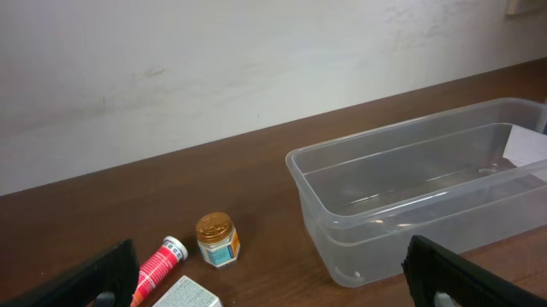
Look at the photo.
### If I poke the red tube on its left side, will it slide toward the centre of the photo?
Yes.

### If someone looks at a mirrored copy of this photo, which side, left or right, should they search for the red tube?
Right.

